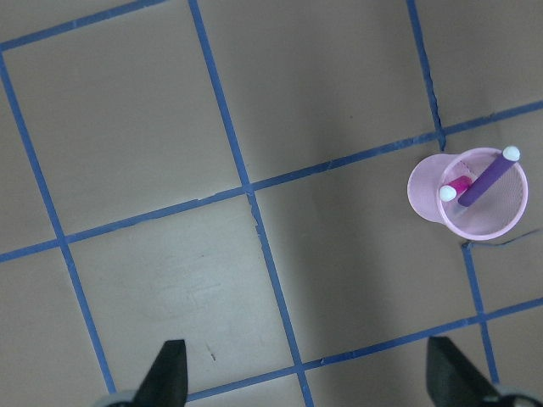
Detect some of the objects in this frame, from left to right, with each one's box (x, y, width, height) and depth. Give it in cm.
- pink cup: [407, 148, 122, 93], 41.0 cm
- pink marker: [439, 176, 34, 26], 37.0 cm
- purple marker: [457, 146, 63, 62], 36.2 cm

